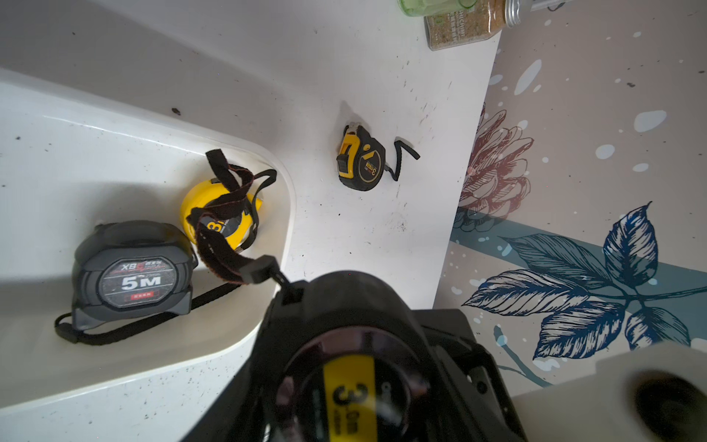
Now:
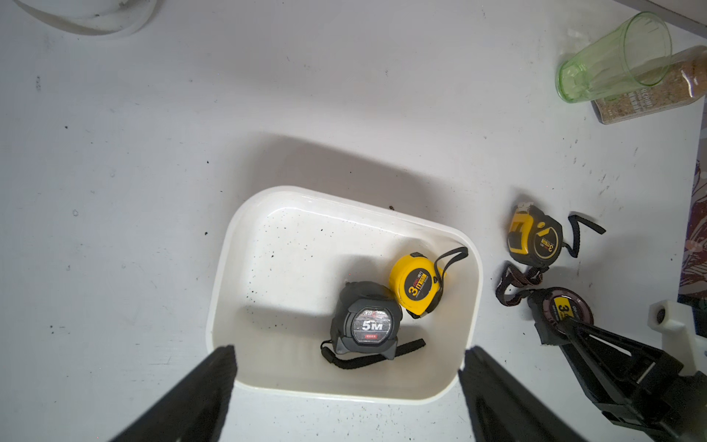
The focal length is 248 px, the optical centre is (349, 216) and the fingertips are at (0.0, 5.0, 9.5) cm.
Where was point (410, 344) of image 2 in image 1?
[216, 290]
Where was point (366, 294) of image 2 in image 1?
[123, 241]
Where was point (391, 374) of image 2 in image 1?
[191, 329]
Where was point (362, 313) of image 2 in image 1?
[117, 269]
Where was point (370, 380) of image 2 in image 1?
[156, 346]
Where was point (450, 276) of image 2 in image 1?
[265, 205]
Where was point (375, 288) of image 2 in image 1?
[145, 231]
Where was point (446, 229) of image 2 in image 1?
[250, 147]
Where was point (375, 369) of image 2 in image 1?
[163, 330]
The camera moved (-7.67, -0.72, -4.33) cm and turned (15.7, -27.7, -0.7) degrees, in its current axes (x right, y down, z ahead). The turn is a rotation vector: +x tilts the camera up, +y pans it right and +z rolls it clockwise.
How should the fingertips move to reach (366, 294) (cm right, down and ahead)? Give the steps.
Match in image 1: (123, 241)
Lens distortion: small
Corrected for the turn = (123, 241) rotated by (-15.7, 27.7, 0.7) degrees = (278, 297)
Shift in x = 278 - 366 = -88 px
Pixels from centre = 278 - 349 = -71 px
Depth = (focal length * move right - pixels from centre * move ahead) / shift = (248 * (-7.67) - (-71) * (-4.33)) / (-88) = (-1902.16 - 307.43) / (-88) = -2209.59 / (-88) = 25.1 cm
Right of the camera ~ 1.7 cm
Down from the camera ~ 7.4 cm
Offset = (right, down, depth) - fingertips = (1.7, 7.4, 25.1) - (0.0, 5.0, 9.5) = (1.7, 2.4, 15.6) cm
Between the fingers? no
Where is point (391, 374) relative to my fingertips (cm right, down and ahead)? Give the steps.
Match in image 1: (191, 329)
Lens distortion: small
Corrected for the turn = (191, 329) rotated by (-15.7, 27.7, 0.7) degrees = (315, 394)
Shift in x = 315 - 391 = -76 px
Pixels from centre = 315 - 349 = -34 px
Depth = (focal length * move right - pixels from centre * move ahead) / shift = (248 * (-7.67) - (-34) * (-4.33)) / (-76) = (-1902.16 - 147.22) / (-76) = -2049.38 / (-76) = 27.0 cm
Right of the camera ~ 4.6 cm
Down from the camera ~ 16.2 cm
Offset = (right, down, depth) - fingertips = (4.6, 16.2, 27.0) - (0.0, 5.0, 9.5) = (4.6, 11.2, 17.5) cm
Between the fingers? no
